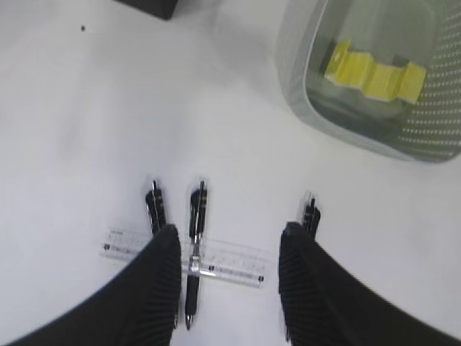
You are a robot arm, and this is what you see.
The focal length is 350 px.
The pens at column 194, row 249 - right of the hand or not?
A: No
B: Yes
Answer:
A
Is the pens at column 194, row 249 beyond where the jaws end up after a 10 cm advance along their pointing direction?
A: No
B: Yes
Answer:
B
